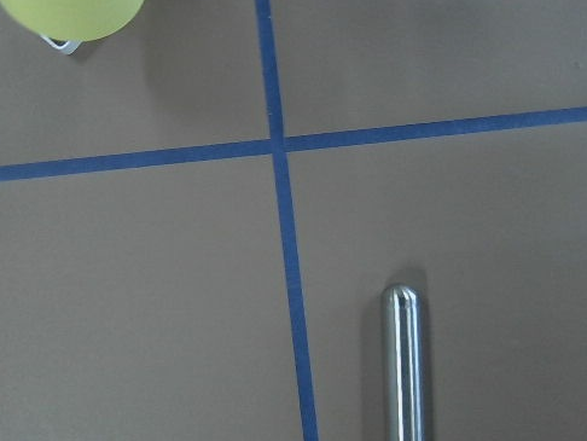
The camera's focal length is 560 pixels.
the surface at (321, 143) camera distance: 14.4 inches.
the surface at (434, 102) observed depth: 14.6 inches.
the surface at (434, 102) distance from the surface at (533, 440): 9.3 inches.
depth reading for the surface at (533, 440): 15.2 inches.
the surface at (93, 358) distance to camera: 14.1 inches.
the surface at (561, 32) depth from viewpoint: 14.8 inches.
distance camera to the surface at (408, 51): 14.5 inches.
